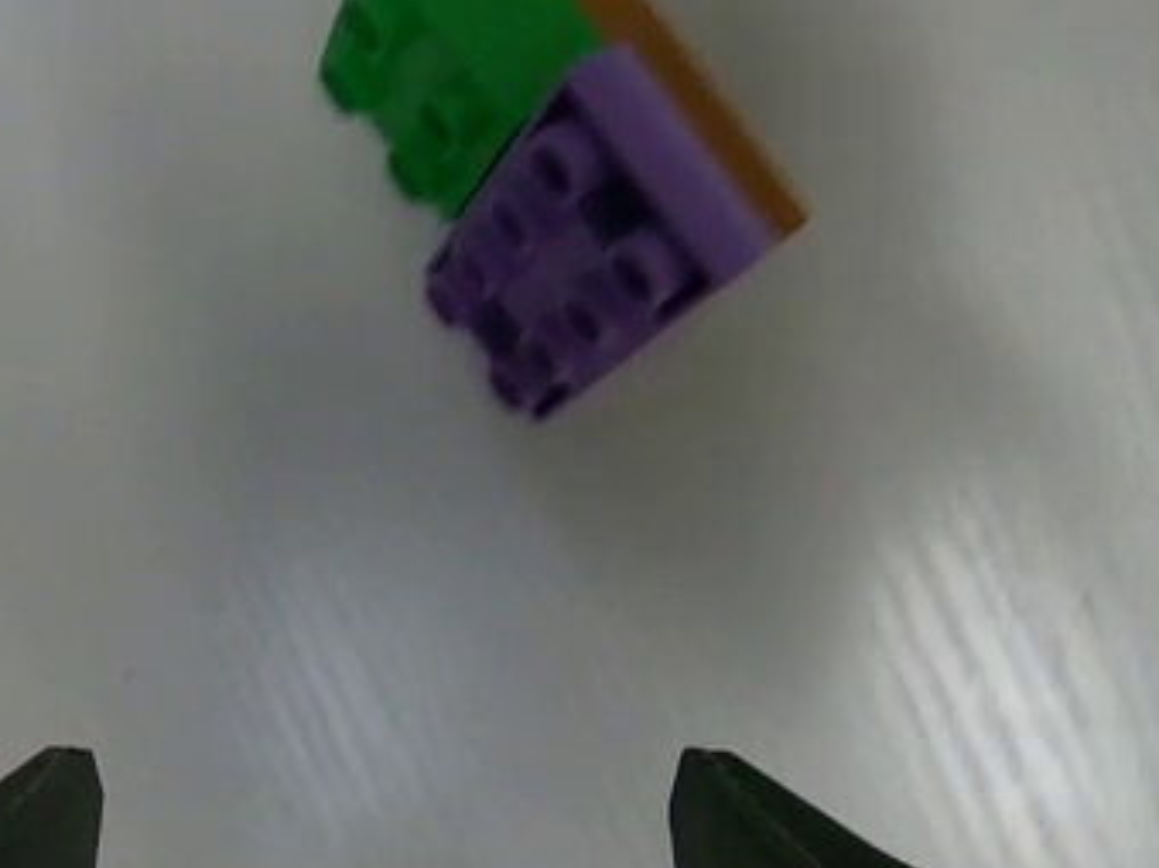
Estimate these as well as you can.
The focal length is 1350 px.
(1) Is the purple brick located at (606, 217) under 7 cm across? (Y/N)
Solution: Y.
(2) The purple brick located at (606, 217) stays where it is. Does the green brick located at (456, 35) need to move up or down in the image to get there?
Solution: Down.
